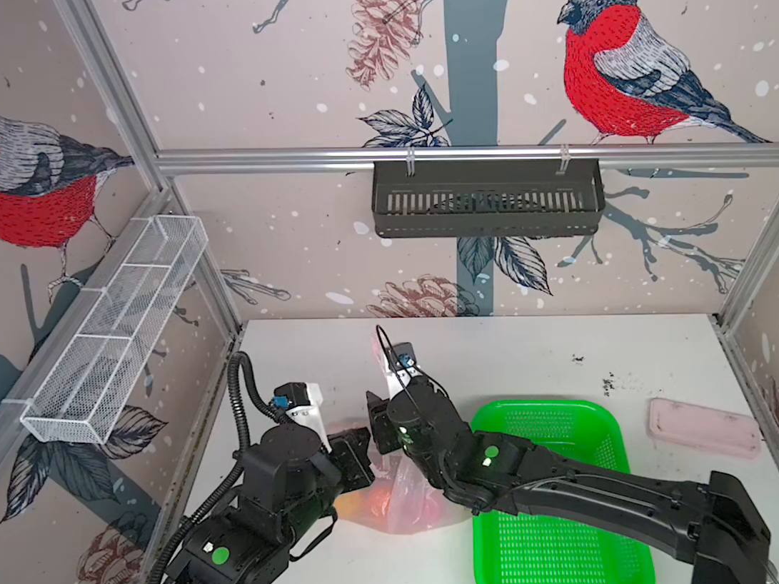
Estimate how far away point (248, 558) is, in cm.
46.4
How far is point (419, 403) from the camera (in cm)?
56.3
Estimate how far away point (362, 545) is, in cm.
90.2
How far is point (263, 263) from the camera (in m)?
1.17
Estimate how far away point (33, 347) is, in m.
0.71
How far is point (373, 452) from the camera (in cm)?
69.1
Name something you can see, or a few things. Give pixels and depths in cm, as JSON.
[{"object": "black hanging wire basket", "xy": [403, 207], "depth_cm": 96.3}, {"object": "white wire mesh shelf", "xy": [145, 280], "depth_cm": 88.9}]
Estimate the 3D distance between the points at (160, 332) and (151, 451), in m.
0.29
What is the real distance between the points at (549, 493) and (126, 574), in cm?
77.7
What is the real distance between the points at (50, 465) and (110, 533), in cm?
17.6
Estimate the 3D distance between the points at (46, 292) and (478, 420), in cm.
70.2
